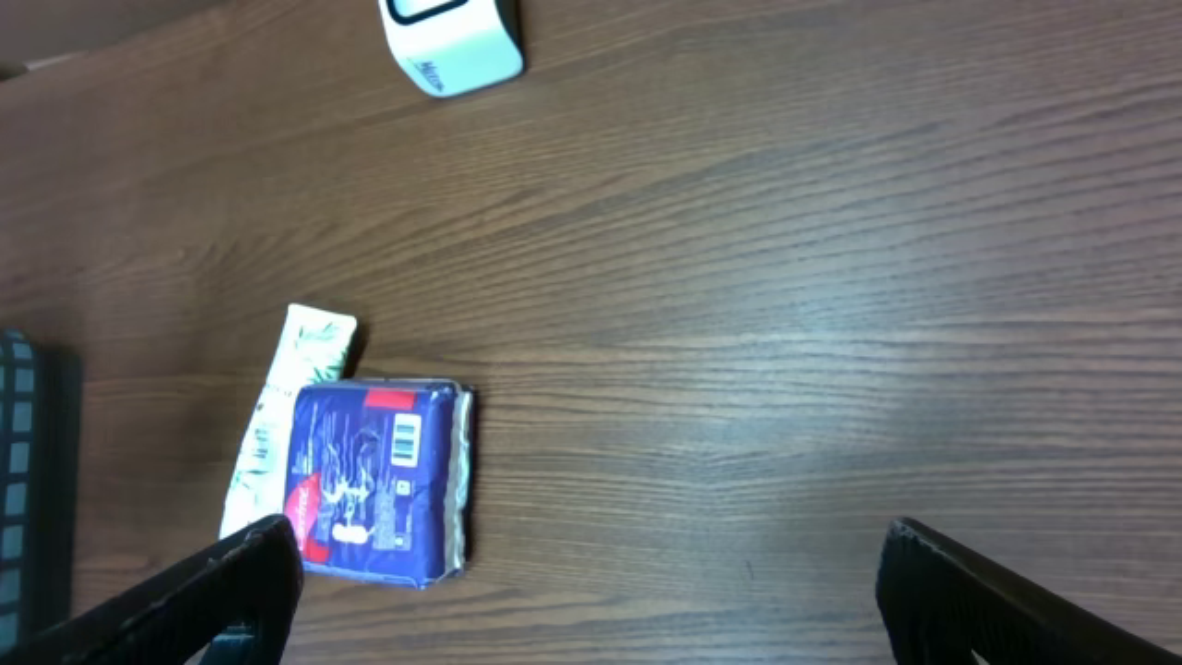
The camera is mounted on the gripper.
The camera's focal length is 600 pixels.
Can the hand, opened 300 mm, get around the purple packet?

Yep.

